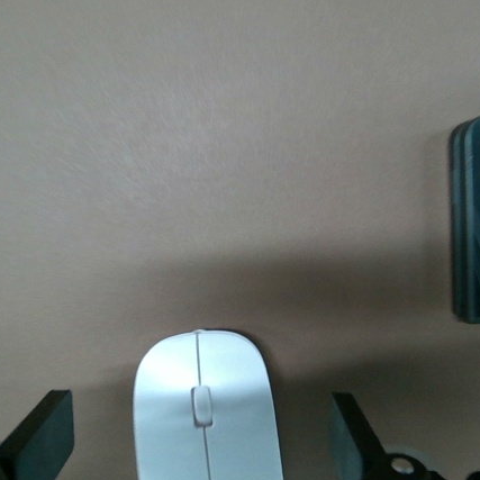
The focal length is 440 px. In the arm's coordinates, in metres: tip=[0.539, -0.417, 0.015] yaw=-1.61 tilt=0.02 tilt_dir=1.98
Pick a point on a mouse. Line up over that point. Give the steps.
Mouse: pixel (205, 415)
Where the gripper would land: (204, 386)
Gap right in the picture: about 0.000 m
Gap up in the picture: about -0.012 m
Picture right, in the arm's axes = (cos(yaw), sin(yaw)) = (cos(-1.61), sin(-1.61)) = (-0.039, -0.999)
Picture up, in the arm's axes = (-sin(yaw), cos(yaw)) = (0.999, -0.039)
Move = gap right * picture right + gap up * picture up = 0.000 * (-0.039, -0.999) + (-0.012) * (0.999, -0.039) = (-0.012, 0.000) m
Goal = tip + move = (0.539, -0.417) + (-0.012, 0.000) = (0.527, -0.417) m
Distance to move = sqrt((-0.012)^2 + 0.000^2) = 0.012 m
Lined up already (within 0.02 m)? 0.012 < 0.02, so yes
